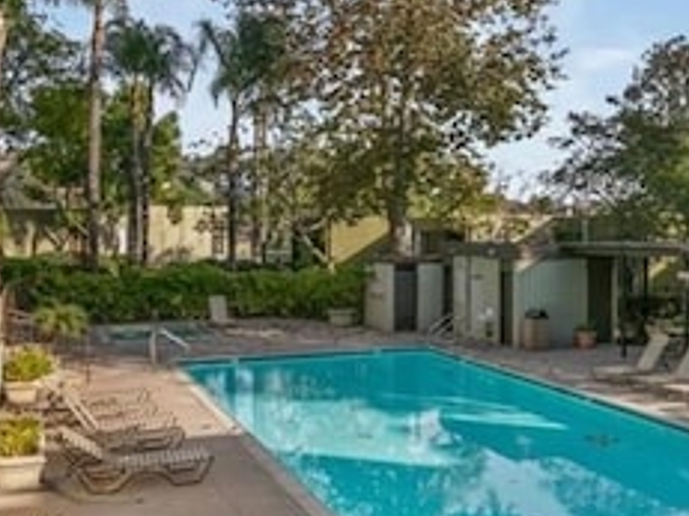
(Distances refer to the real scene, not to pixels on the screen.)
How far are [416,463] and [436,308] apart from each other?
464 inches

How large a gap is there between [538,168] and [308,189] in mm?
8275

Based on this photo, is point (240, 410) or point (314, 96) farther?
point (314, 96)

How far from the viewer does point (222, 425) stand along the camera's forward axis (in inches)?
535

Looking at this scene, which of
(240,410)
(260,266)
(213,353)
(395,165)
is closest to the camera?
(240,410)

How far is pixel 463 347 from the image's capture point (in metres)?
21.0

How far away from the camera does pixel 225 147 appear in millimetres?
33480

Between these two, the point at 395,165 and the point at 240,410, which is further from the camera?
the point at 395,165

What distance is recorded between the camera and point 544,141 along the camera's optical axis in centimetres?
2735

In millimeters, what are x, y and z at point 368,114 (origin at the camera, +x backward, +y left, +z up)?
(-24238, -656, 3449)

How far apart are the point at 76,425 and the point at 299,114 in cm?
1655

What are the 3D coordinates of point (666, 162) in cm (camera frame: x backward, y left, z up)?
(-2394, -800, 237)

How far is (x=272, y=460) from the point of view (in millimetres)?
11451

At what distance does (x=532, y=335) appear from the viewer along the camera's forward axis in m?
20.6

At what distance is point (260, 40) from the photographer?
94.6 feet

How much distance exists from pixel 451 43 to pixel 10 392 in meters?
13.3

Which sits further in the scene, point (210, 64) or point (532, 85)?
point (210, 64)

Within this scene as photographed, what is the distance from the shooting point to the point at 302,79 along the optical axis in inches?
960

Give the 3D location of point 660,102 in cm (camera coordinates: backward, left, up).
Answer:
(-3522, -1155, 565)

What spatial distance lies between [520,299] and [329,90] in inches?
278

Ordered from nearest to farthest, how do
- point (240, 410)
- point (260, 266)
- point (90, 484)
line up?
point (90, 484)
point (240, 410)
point (260, 266)

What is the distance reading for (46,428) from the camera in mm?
11862

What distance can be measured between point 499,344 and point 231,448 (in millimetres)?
10262
